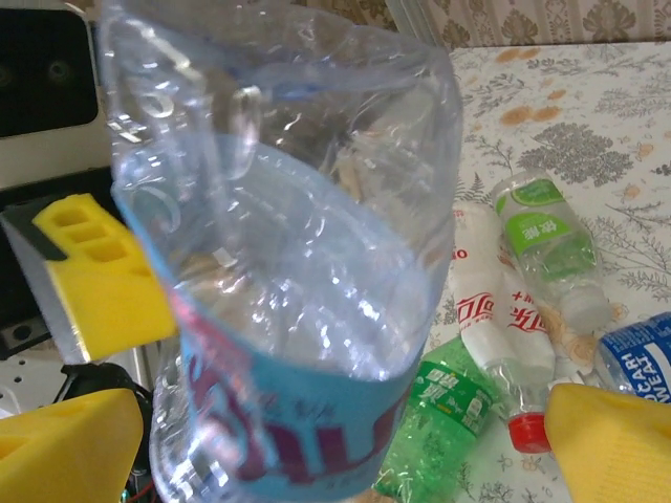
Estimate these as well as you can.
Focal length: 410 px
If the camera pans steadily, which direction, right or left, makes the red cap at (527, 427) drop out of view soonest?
left
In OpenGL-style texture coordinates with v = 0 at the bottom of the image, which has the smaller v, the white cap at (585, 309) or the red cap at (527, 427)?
the red cap
